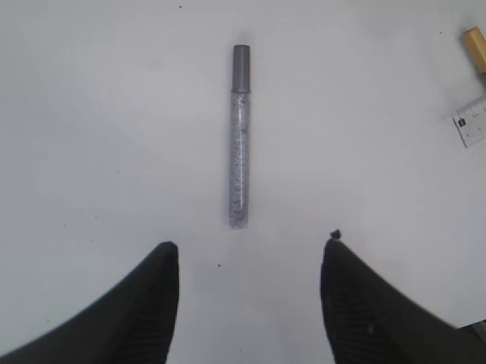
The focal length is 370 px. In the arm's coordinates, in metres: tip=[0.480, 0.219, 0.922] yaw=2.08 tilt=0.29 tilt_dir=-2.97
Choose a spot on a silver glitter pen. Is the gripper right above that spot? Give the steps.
Silver glitter pen: pixel (240, 91)
Where the gripper would land: (227, 199)
Error right in the picture ~ 0.008 m
Error up in the picture ~ 0.076 m
Picture right, in the arm's axes = (cos(yaw), sin(yaw)) = (cos(2.08), sin(2.08)) = (-0.487, 0.873)
Picture up, in the arm's axes = (-sin(yaw), cos(yaw)) = (-0.873, -0.487)
Move = error right * picture right + error up * picture up = 0.008 * (-0.487, 0.873) + 0.076 * (-0.873, -0.487) = (-0.070, -0.030) m
New position = tip + move = (0.480, 0.219) + (-0.070, -0.030) = (0.410, 0.189) m
Length of the move = sqrt((-0.070)**2 + (-0.030)**2) = 0.076 m
Lined up (within 0.02 m)? 0.076 >= 0.02, so no
